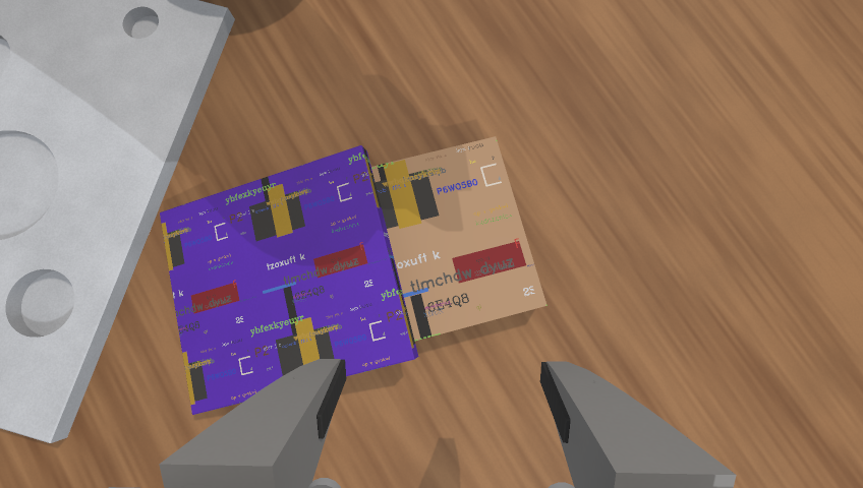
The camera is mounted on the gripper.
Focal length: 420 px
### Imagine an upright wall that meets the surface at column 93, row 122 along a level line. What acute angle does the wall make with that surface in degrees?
Roughly 90°

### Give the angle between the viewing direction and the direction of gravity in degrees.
Roughly 10°

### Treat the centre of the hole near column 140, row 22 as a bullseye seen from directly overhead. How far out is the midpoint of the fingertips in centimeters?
Roughly 20 centimeters

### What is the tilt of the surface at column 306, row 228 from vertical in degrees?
Roughly 78°

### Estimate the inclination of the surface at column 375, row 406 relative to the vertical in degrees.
Roughly 90°

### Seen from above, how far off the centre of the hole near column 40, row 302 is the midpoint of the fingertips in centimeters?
Roughly 16 centimeters

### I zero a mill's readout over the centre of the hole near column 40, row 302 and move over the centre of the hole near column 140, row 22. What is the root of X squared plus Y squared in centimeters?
Roughly 13 centimeters

